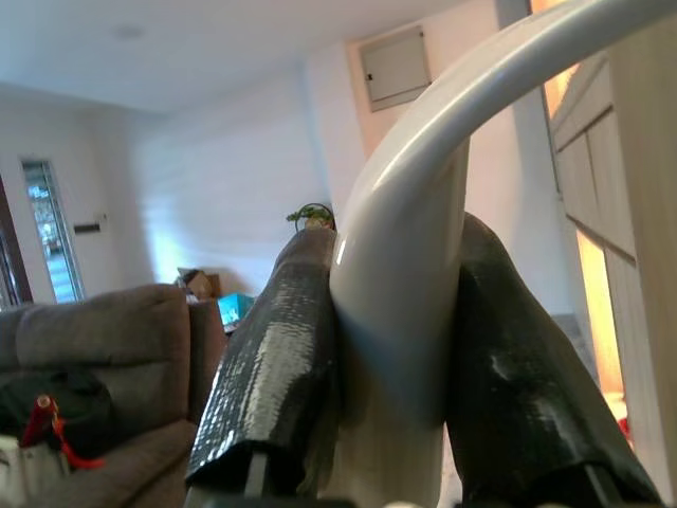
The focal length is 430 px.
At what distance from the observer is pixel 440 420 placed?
0.245ft

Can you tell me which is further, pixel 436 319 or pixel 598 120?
pixel 598 120

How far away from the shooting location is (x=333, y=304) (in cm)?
6.6

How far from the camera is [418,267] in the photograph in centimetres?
6.0

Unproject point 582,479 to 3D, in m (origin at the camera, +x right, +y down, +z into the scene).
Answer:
(0.040, 0.037, 0.068)

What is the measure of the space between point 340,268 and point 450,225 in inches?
0.67

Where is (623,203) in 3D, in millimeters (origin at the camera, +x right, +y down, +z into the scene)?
(584, -88, 862)

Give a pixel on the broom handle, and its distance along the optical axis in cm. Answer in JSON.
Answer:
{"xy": [406, 266], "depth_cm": 6.0}

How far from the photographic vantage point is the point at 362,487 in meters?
0.080

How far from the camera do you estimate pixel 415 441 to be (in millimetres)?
75

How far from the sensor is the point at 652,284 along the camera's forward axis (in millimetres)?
813

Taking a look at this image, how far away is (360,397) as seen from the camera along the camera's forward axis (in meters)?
0.070

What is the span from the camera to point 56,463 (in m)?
1.071

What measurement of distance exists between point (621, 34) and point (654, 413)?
1.186 meters

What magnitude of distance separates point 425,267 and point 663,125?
0.954 meters

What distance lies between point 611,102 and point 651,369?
55.3 cm

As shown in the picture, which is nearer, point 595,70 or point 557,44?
point 557,44
